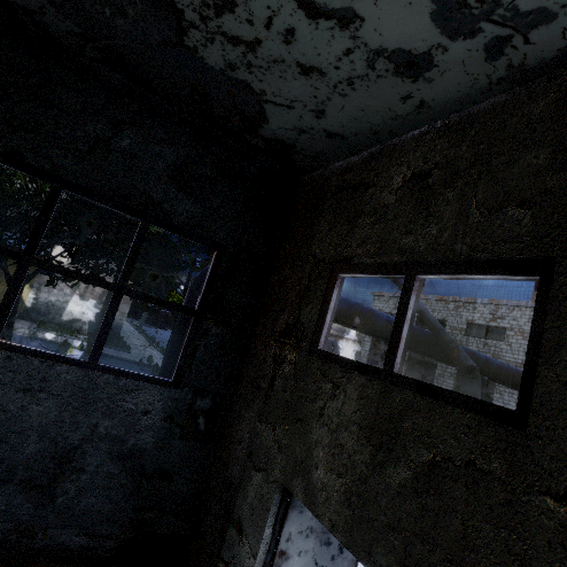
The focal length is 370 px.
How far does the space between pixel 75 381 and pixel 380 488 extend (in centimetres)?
418

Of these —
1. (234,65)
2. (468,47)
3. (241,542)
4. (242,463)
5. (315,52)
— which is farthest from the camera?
(242,463)

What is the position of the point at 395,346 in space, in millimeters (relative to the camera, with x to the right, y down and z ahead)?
(1151, 638, 4016)

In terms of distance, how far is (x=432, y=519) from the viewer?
3142 mm

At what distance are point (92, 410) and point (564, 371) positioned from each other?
17.9 ft

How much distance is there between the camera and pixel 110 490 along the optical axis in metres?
5.40

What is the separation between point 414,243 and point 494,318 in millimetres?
27551

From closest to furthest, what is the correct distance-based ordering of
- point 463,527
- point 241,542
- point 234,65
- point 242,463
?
point 463,527 < point 234,65 < point 241,542 < point 242,463

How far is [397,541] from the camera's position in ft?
10.9

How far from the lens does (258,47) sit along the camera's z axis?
4.02 meters

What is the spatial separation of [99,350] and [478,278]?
16.2 feet

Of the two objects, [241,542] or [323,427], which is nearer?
[323,427]

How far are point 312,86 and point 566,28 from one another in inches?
94.1

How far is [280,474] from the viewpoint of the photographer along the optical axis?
188 inches

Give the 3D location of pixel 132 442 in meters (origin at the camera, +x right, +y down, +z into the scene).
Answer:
(-2.31, 2.39, 5.54)

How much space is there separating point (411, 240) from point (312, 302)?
5.64 feet

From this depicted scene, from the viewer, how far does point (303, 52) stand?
3.93 m

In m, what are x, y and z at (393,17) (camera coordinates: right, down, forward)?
(0.98, -2.42, 3.29)

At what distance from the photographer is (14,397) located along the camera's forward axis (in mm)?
4722

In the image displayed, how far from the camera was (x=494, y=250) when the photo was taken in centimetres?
342

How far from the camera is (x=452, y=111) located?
14.1ft

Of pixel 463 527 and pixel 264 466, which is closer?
pixel 463 527

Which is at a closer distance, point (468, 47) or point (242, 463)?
point (468, 47)
